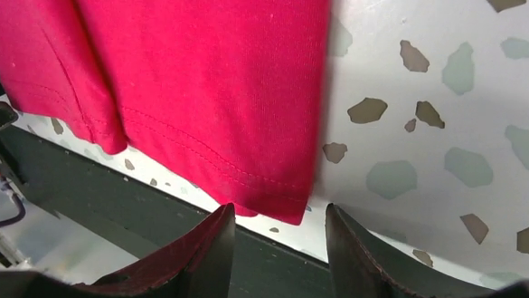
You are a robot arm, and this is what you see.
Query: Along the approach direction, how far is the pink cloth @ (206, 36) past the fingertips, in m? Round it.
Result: 0.03 metres
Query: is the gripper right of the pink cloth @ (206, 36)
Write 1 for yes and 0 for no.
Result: 1
